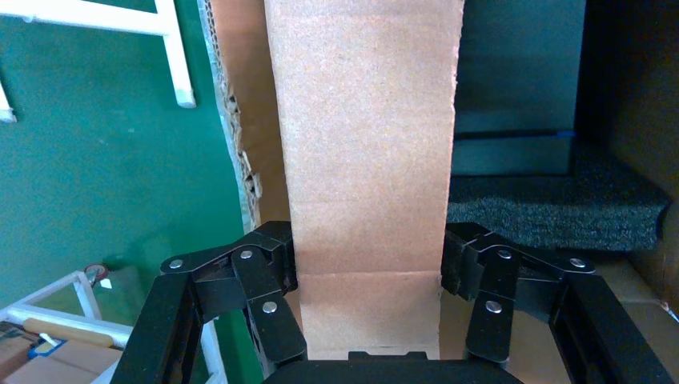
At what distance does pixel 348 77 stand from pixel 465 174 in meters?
0.307

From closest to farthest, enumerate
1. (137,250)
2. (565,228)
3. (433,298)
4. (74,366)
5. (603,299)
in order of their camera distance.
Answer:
(603,299) < (433,298) < (565,228) < (74,366) < (137,250)

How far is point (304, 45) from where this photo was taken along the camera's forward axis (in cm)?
10.2

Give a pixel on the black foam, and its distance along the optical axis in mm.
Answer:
[552,203], 305 mm

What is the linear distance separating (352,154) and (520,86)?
0.309 metres

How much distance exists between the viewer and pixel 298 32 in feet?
0.330

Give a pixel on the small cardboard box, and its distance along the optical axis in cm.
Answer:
[364, 144], 11.3 cm

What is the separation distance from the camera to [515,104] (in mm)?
355

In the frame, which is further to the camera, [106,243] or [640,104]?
[106,243]

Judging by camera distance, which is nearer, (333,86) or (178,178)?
(333,86)

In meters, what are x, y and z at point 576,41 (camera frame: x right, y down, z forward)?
(0.224, -0.147, 0.327)

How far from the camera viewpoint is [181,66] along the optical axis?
3.544 feet

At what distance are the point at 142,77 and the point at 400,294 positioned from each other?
4.314 ft

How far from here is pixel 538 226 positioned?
0.310 metres

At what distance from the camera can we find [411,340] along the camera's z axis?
14.1cm

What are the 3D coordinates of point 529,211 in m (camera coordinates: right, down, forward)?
(0.168, 0.014, 0.308)

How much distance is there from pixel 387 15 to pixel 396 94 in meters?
0.022

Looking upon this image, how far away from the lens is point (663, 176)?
0.982ft

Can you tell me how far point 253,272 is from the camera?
10.9 cm
